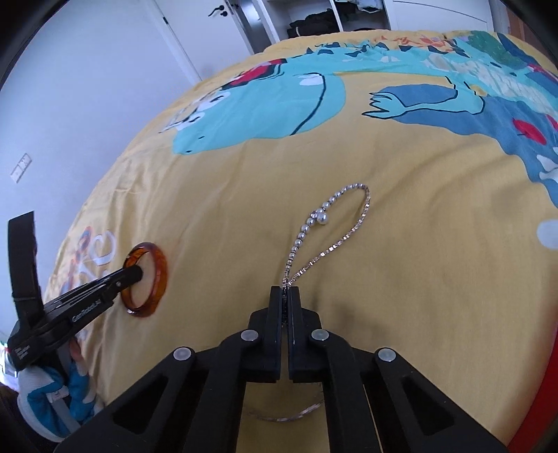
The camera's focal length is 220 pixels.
<question>I want to know how far pixel column 233, row 57 is from the camera. In cm, please. Roughly is fine.</question>
<answer>~121 cm.</answer>
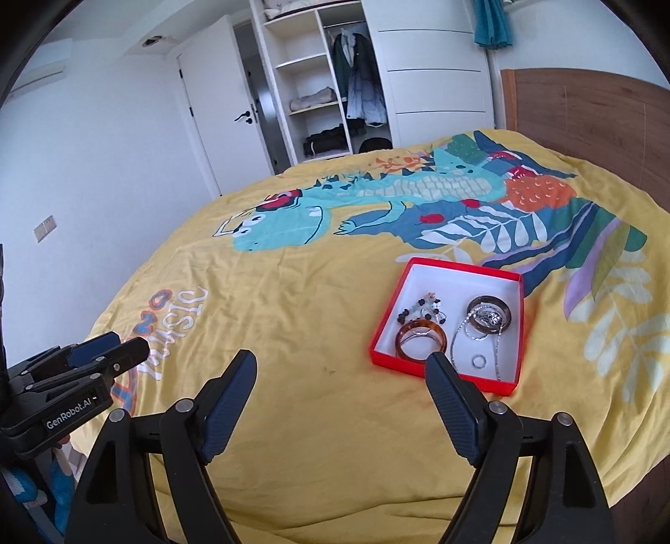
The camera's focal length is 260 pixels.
<question>I want to know how far pixel column 252, row 321 is from the camera. In cm, please. Roughly is fine.</question>
<answer>~47 cm.</answer>
